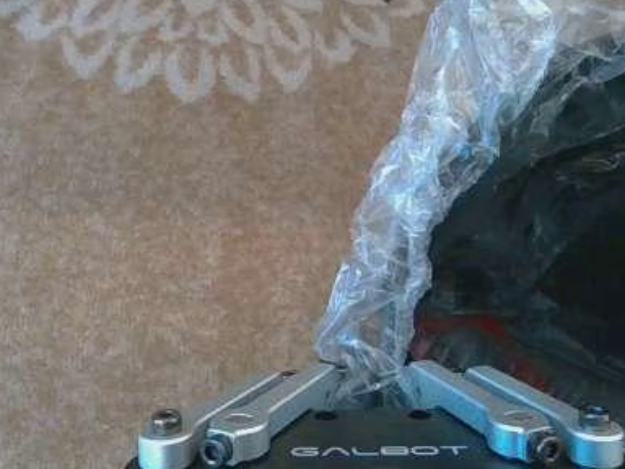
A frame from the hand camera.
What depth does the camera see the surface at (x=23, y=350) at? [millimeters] 421
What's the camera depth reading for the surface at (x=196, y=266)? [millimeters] 463
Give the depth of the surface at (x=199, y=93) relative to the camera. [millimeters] 521
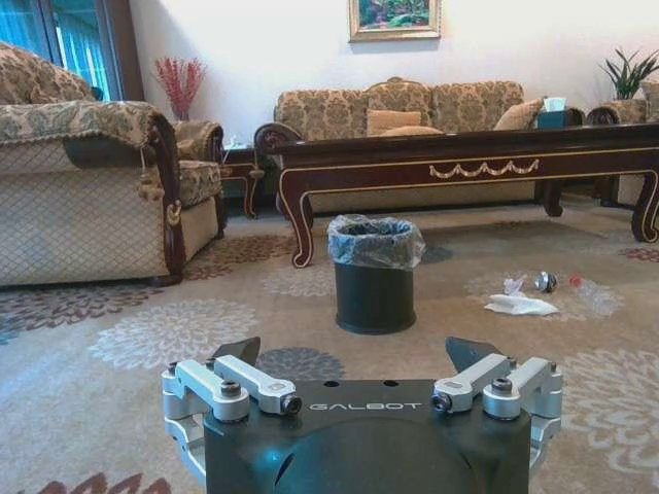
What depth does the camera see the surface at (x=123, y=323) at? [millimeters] 1226
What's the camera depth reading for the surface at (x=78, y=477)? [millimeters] 635
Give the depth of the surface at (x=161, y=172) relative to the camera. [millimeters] 1495
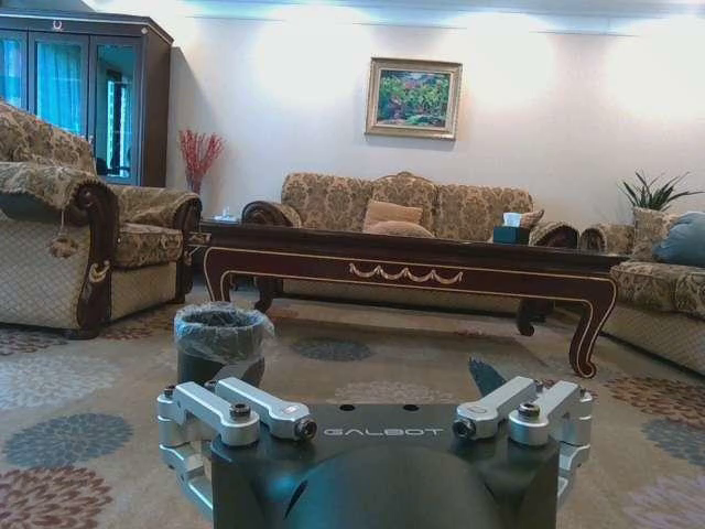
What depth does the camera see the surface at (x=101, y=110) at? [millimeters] 3630
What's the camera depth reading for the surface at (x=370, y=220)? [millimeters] 3457
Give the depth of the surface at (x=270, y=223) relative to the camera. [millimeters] 2999
